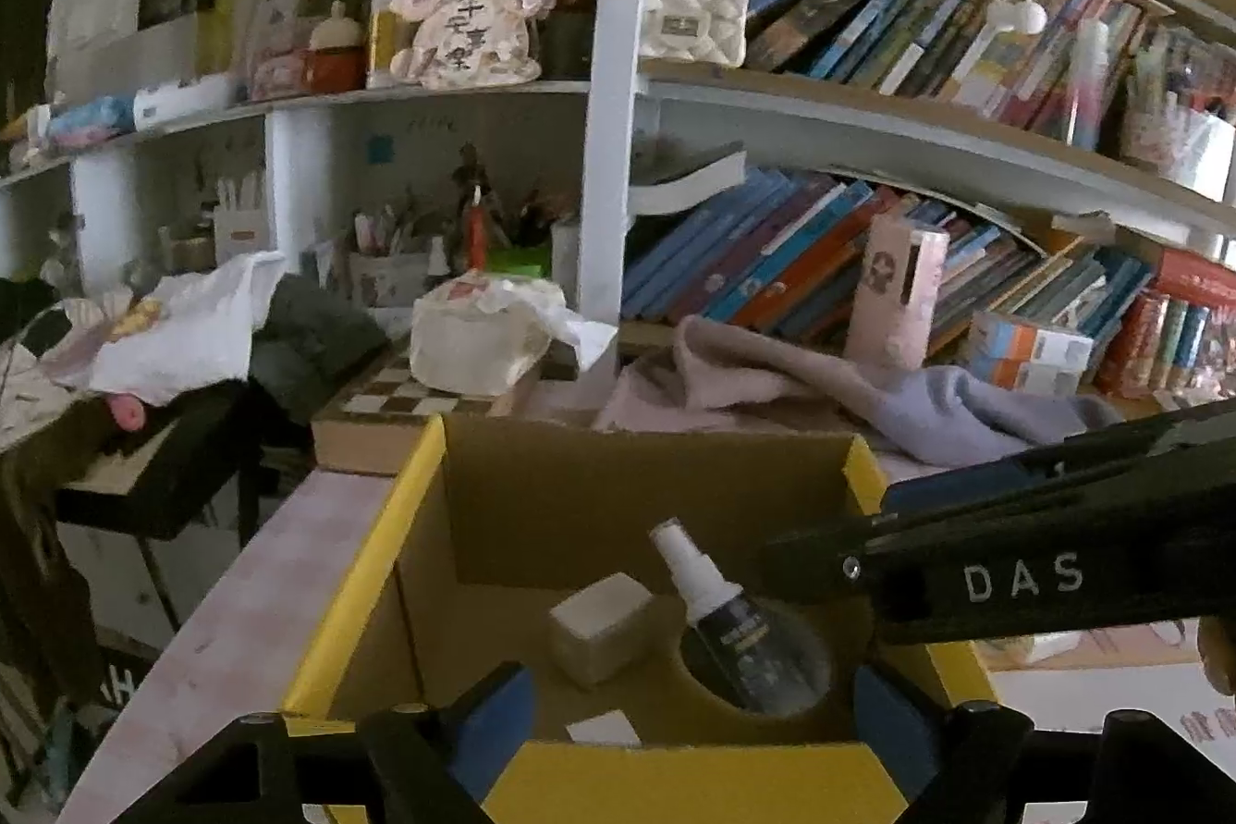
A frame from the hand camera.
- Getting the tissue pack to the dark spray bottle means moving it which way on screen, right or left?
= right
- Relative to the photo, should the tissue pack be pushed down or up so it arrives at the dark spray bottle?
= down
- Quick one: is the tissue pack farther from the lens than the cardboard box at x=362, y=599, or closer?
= farther
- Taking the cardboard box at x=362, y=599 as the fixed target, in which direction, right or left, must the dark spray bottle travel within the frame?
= left
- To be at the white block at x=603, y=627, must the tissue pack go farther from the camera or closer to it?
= closer
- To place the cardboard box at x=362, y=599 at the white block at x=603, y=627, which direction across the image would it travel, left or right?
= right
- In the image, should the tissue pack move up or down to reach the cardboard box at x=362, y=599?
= down
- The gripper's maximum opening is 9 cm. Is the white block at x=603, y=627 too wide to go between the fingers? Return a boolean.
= False
